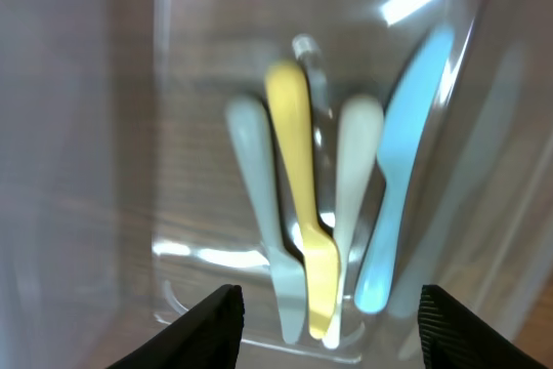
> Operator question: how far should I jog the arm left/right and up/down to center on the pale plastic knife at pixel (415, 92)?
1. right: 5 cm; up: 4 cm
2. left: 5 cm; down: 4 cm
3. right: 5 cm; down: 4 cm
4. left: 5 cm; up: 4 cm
1
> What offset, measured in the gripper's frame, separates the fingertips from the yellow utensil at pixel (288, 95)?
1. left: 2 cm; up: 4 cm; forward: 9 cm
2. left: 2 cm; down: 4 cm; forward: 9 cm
1
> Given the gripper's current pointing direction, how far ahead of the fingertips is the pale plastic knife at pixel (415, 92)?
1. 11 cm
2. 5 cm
1
